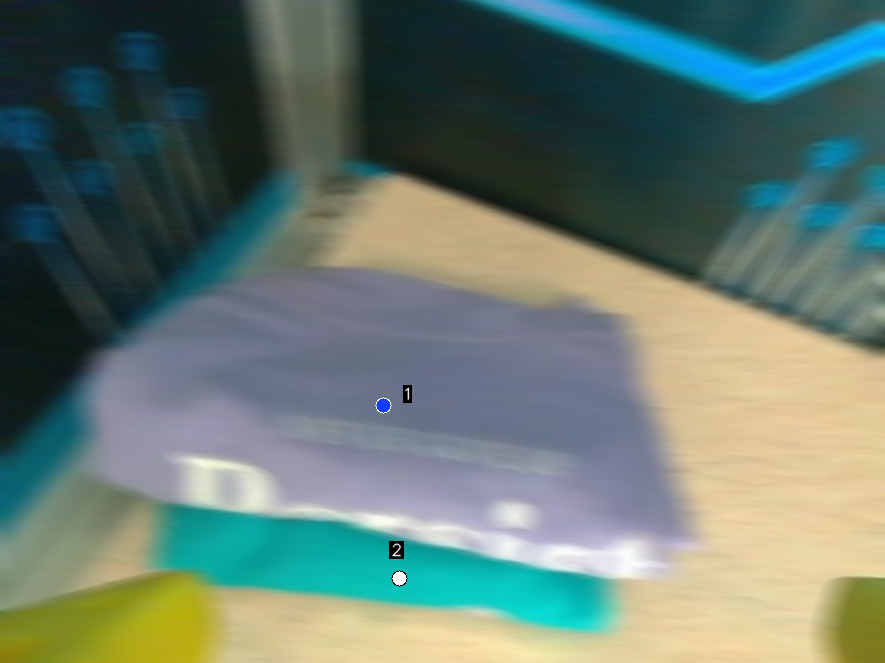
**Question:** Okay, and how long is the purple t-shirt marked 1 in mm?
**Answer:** 245 mm.

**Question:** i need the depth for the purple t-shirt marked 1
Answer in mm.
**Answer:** 265 mm.

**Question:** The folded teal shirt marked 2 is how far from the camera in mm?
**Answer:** 276 mm.

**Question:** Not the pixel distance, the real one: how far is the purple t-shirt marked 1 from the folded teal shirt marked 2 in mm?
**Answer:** 78 mm.

